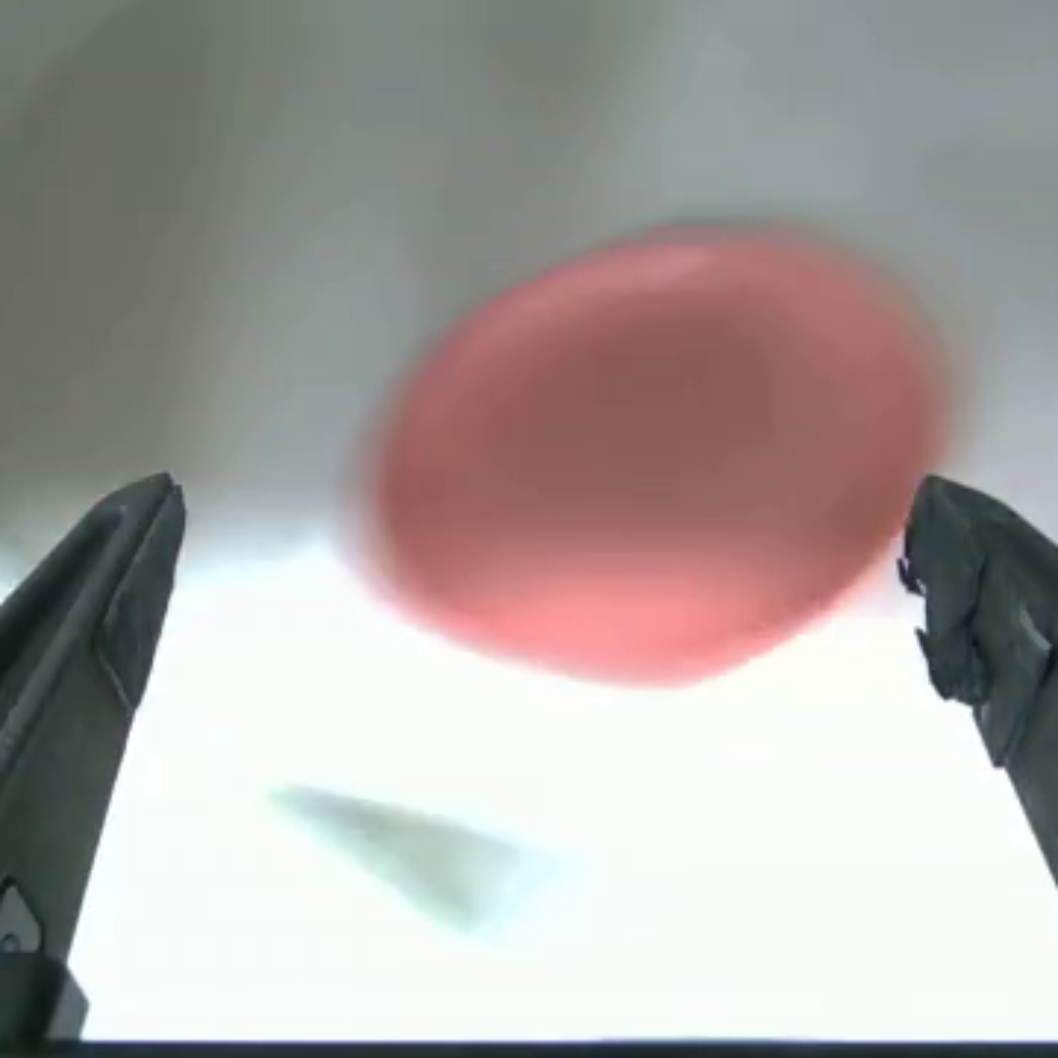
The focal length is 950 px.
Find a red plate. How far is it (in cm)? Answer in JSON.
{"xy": [662, 439], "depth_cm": 27.7}
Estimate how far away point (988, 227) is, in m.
0.277
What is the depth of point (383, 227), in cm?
37.2
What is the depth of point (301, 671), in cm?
28.1
